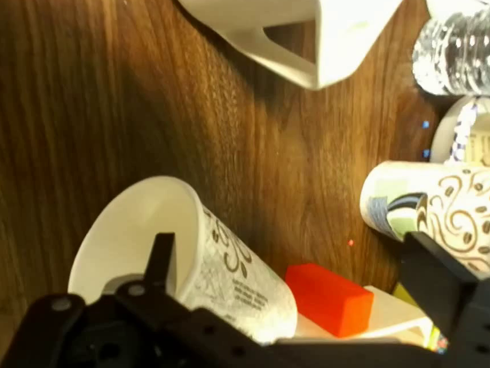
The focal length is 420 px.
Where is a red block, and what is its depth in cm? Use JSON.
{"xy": [332, 300], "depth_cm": 28.6}
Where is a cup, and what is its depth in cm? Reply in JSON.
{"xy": [223, 280], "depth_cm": 18.5}
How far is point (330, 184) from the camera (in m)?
0.332
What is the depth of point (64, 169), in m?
0.221
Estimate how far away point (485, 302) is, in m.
0.104
